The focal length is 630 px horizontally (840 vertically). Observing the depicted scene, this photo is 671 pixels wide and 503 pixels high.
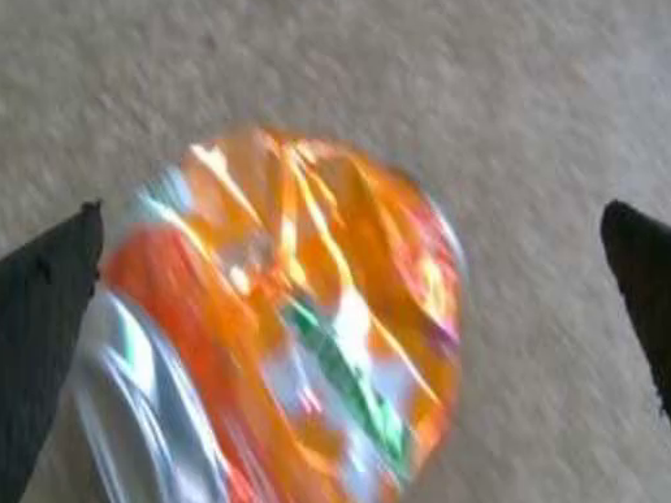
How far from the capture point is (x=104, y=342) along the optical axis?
0.14m

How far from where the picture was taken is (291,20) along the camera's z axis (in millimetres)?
268

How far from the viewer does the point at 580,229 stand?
0.30 metres

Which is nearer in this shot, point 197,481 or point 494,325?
point 197,481

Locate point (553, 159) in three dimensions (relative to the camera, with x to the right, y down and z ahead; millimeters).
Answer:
(106, -34, 313)

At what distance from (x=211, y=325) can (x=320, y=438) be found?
34mm

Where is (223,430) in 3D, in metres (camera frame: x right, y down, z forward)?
(-0.026, 0.030, 0.142)

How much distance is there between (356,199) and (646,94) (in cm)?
27.4

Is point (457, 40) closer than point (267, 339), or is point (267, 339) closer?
point (267, 339)

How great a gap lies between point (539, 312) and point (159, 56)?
0.562ft

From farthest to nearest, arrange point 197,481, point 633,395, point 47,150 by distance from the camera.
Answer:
point 633,395 → point 47,150 → point 197,481

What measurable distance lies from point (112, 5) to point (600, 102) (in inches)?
10.22

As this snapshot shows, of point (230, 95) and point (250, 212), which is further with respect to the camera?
point (230, 95)

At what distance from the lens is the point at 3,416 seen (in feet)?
0.27

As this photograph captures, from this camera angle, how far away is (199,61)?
0.776 feet

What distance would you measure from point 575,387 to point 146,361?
0.19m

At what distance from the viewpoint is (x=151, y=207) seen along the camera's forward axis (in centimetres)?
15.9

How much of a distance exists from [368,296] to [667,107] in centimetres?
29.3

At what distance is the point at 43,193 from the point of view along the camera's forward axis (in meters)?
0.19

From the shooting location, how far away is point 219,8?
25.1 cm

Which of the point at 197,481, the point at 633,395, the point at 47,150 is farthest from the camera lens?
the point at 633,395

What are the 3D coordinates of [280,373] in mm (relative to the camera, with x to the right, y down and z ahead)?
(-14, 22, 156)

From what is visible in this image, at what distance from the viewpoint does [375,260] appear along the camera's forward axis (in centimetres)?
17.6
